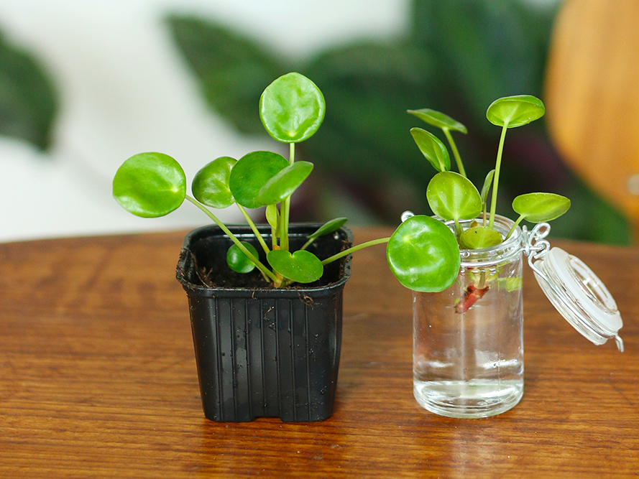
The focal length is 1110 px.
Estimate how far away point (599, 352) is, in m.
0.55
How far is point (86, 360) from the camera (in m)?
0.54
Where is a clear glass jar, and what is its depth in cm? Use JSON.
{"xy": [474, 334], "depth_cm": 48.1}
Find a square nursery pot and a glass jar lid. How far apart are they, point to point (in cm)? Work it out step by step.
Square nursery pot: pixel (263, 328), depth ≈ 46.8 cm
Glass jar lid: pixel (578, 296), depth ≈ 47.2 cm
Offset in the image plane ≈ 13.4 cm
Depth offset = 47.2 - 46.8 = 0.4 cm
Straight-line distance = sqrt(offset in the image plane^2 + depth offset^2) = sqrt(13.4^2 + 0.4^2) = 13.4 cm
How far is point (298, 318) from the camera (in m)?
0.47
